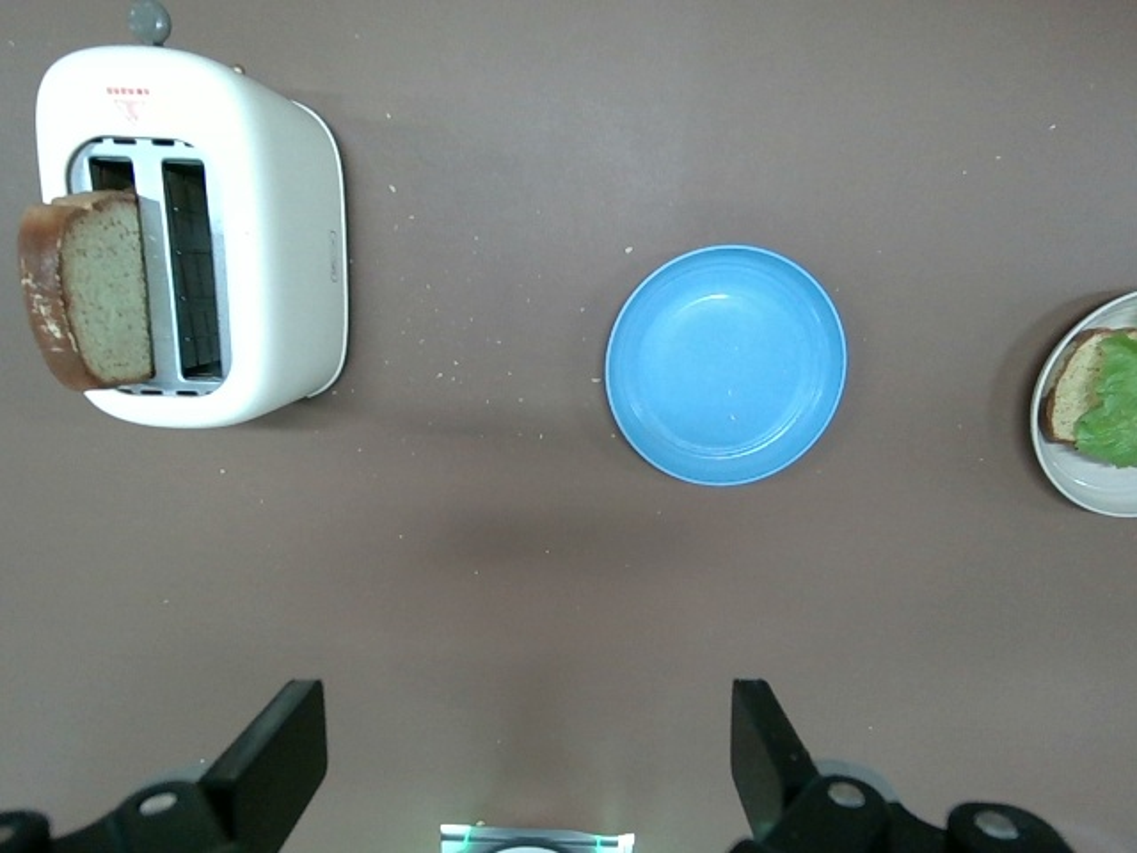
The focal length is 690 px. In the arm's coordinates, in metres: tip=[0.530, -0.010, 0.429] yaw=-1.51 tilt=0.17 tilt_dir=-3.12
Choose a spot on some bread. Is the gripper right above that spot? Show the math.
Bread: at (80, 240)
Going straight down, the gripper lands at: (565, 375)
Error right in the picture ≈ -0.246 m
Error up in the picture ≈ 0.113 m
Picture right, in the arm's axes = (cos(yaw), sin(yaw)) = (cos(-1.51), sin(-1.51)) = (0.061, -0.998)
Picture up, in the arm's axes = (-sin(yaw), cos(yaw)) = (0.998, 0.061)
Move = error right * picture right + error up * picture up = -0.246 * (0.061, -0.998) + 0.113 * (0.998, 0.061) = (0.098, 0.252) m
New position = tip + move = (0.530, -0.010) + (0.098, 0.252) = (0.628, 0.242) m
Length of the move = sqrt(0.098^2 + 0.252^2) = 0.270 m
Lined up (within 0.02 m)? 0.270 >= 0.02, so no
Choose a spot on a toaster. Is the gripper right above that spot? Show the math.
Toaster: at (231, 167)
Going straight down, the gripper lands at: (565, 375)
Error right in the picture ≈ -0.187 m
Error up in the picture ≈ 0.154 m
Picture right, in the arm's axes = (cos(yaw), sin(yaw)) = (cos(-1.51), sin(-1.51)) = (0.061, -0.998)
Picture up, in the arm's axes = (-sin(yaw), cos(yaw)) = (0.998, 0.061)
Move = error right * picture right + error up * picture up = -0.187 * (0.061, -0.998) + 0.154 * (0.998, 0.061) = (0.142, 0.196) m
New position = tip + move = (0.530, -0.010) + (0.142, 0.196) = (0.672, 0.186) m
Length of the move = sqrt(0.142^2 + 0.196^2) = 0.242 m
Lined up (within 0.02 m)? 0.242 >= 0.02, so no
